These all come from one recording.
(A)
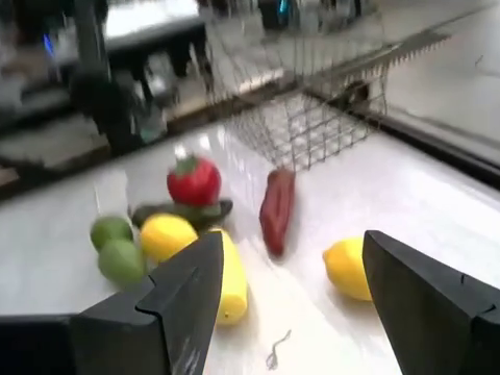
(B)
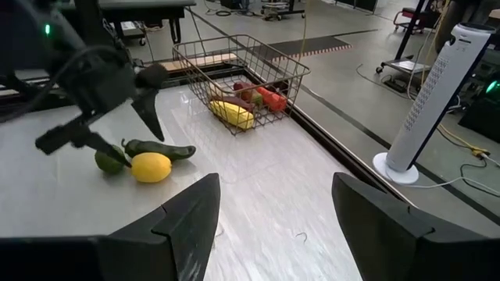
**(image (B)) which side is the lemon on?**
left

